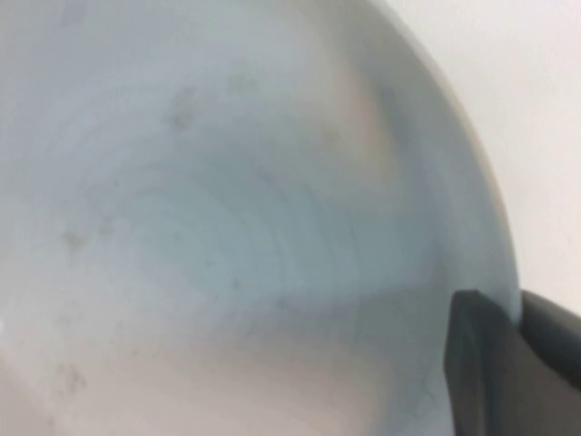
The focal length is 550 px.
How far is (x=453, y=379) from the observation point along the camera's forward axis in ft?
0.360

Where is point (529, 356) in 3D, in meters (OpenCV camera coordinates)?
(0.038, 0.020, 0.086)

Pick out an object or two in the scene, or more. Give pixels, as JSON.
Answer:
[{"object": "plate", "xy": [227, 218]}]

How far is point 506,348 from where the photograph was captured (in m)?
0.088

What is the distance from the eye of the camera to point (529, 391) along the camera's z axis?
0.246 feet

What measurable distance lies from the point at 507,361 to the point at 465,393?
20 mm

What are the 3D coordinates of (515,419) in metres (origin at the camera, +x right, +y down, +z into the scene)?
(0.028, 0.024, 0.068)

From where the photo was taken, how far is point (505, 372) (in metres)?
0.080

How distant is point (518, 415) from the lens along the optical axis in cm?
6.9

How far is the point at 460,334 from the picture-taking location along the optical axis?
4.09 inches

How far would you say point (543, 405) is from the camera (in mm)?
71

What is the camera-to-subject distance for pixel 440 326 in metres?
0.141
